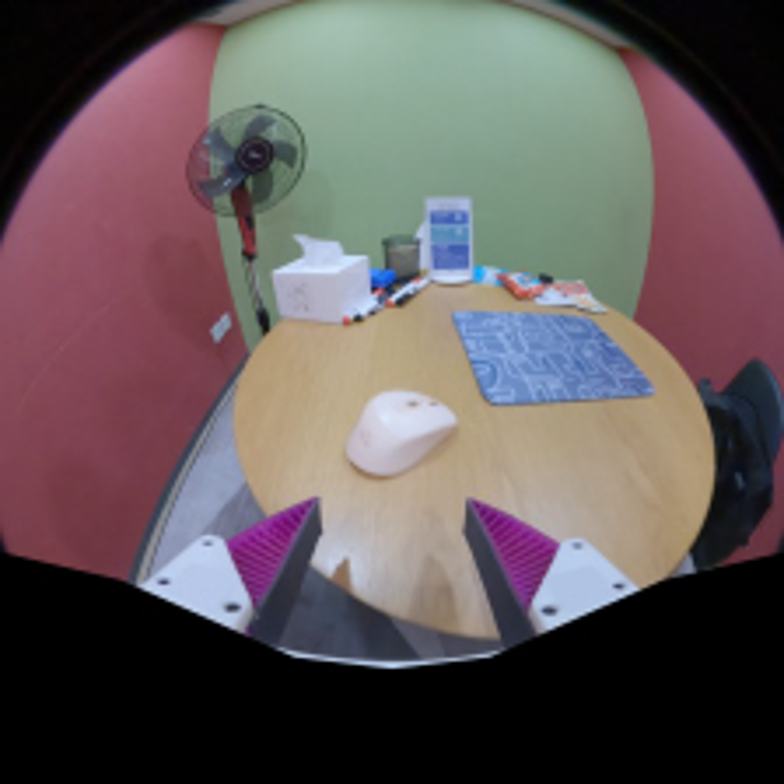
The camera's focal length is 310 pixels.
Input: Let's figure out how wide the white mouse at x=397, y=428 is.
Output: approximately 9.3 centimeters
